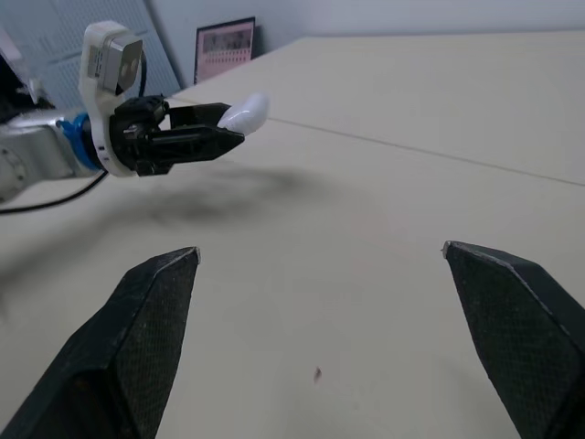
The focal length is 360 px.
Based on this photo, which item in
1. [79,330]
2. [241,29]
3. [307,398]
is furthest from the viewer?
[241,29]

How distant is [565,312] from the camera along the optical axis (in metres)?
0.062

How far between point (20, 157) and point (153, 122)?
0.393 feet

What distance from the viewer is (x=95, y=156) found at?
29.9cm

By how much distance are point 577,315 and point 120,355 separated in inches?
3.10

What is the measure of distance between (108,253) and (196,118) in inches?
5.96

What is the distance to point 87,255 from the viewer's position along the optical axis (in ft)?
1.104

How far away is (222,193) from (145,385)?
0.312 m

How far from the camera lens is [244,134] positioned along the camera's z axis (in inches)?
11.48

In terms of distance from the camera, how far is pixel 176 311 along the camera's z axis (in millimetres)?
85

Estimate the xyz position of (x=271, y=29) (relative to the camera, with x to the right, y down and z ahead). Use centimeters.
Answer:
(-6.0, -56.1, 102.0)

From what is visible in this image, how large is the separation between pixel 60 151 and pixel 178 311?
0.971 ft

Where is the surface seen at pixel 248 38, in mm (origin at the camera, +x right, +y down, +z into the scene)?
(-130, -549, 1049)

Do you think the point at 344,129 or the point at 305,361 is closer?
the point at 305,361

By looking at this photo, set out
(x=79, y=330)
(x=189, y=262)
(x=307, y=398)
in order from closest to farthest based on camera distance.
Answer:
(x=79, y=330) → (x=189, y=262) → (x=307, y=398)

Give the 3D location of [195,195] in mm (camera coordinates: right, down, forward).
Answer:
(-102, -29, 376)

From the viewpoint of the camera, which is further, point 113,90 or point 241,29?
point 241,29

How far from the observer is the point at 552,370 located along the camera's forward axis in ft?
0.200

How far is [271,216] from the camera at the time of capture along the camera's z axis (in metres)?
0.317

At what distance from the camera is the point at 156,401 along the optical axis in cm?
7.1

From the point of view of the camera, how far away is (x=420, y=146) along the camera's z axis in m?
0.351

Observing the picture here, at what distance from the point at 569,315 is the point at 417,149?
0.311 m

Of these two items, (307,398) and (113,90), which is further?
(113,90)
